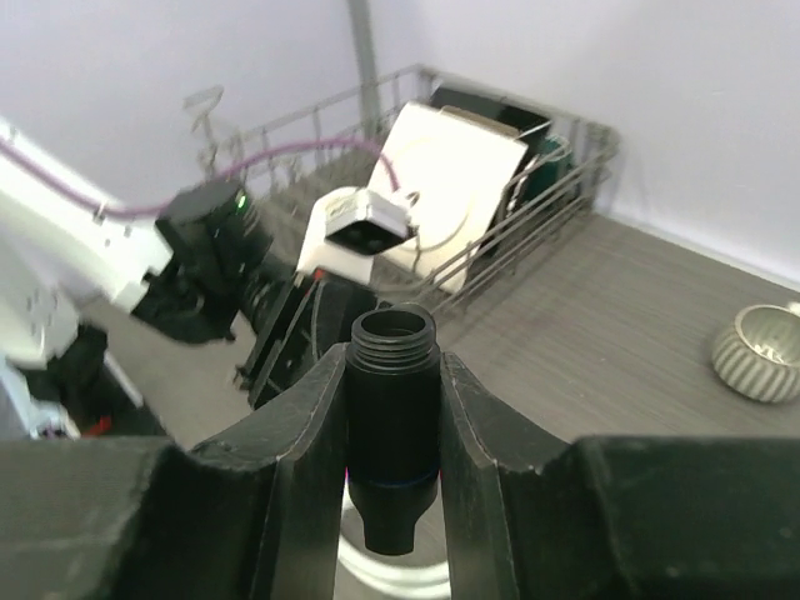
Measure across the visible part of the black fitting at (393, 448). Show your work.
Real size ≈ 6.8 cm
Edge pixels: (393, 305), (393, 555)
Apparent size = 555 − 305 = 250 px
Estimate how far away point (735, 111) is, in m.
0.625
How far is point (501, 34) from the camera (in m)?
0.796
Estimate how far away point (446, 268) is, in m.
0.642
